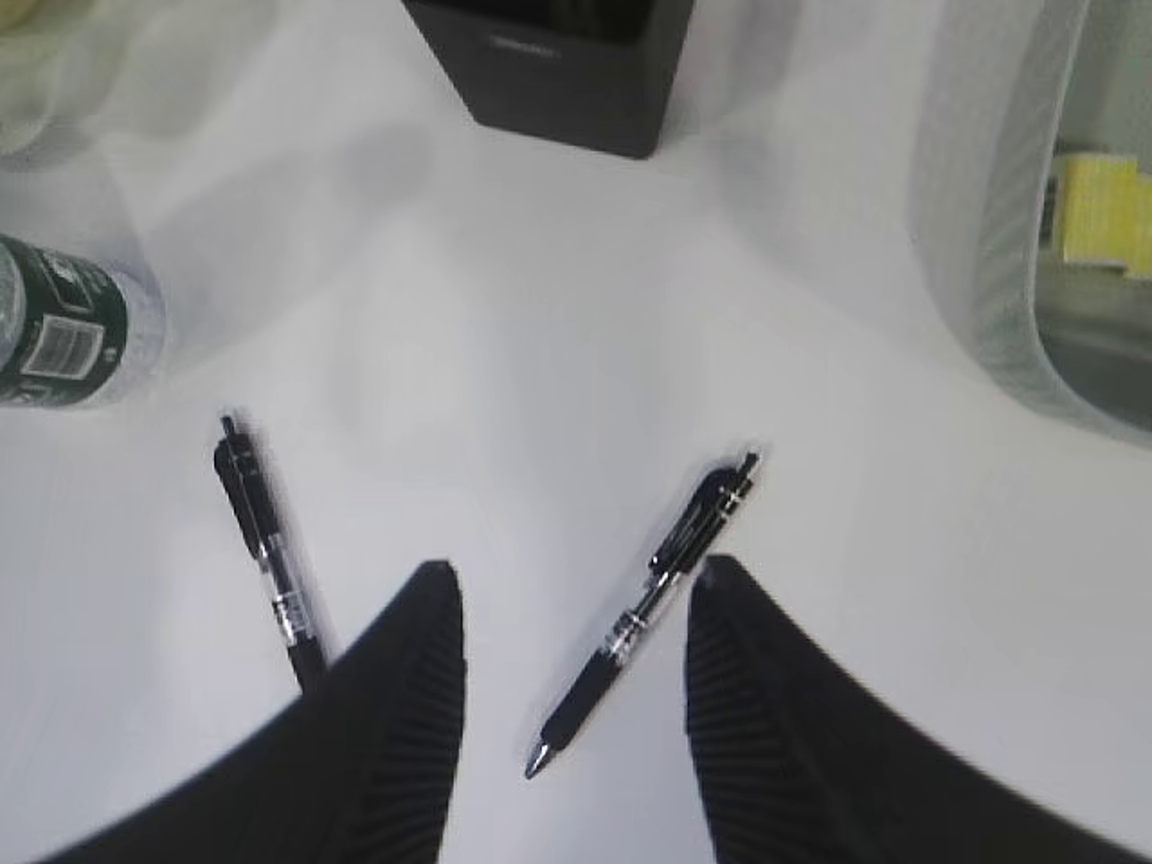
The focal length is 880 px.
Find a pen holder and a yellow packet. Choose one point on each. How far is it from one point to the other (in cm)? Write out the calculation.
Pen holder: pixel (560, 74), depth ≈ 27.5 cm
Yellow packet: pixel (1098, 206), depth ≈ 29.7 cm
Gap across the image ≈ 18.2 cm
Depth gap = 29.7 - 27.5 = 2.2 cm
Distance = √(gap across the image² + depth gap²) = √(18.2² + 2.2²) = 18.3 cm
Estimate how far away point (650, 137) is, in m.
0.32
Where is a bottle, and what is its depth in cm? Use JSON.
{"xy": [63, 324], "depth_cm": 30.4}
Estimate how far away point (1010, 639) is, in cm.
31.5
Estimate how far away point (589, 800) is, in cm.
33.2
